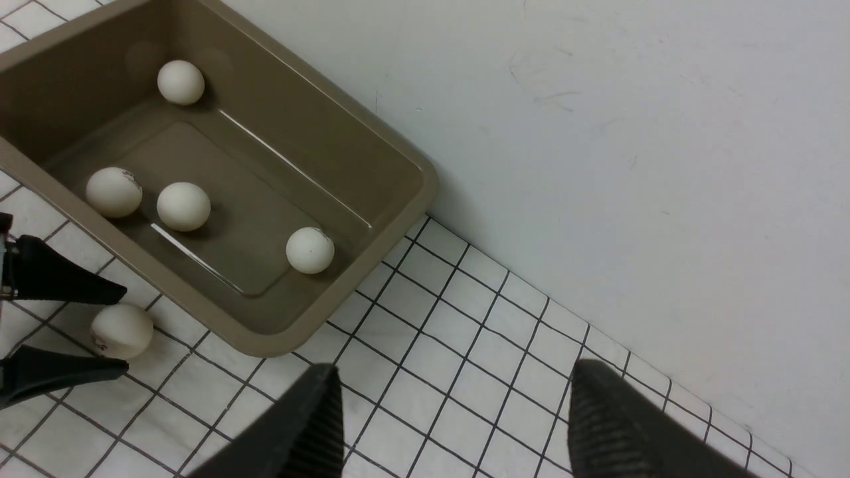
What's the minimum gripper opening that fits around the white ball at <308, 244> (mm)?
roughly 39mm
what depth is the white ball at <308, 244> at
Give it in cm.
49.5cm, roughly.
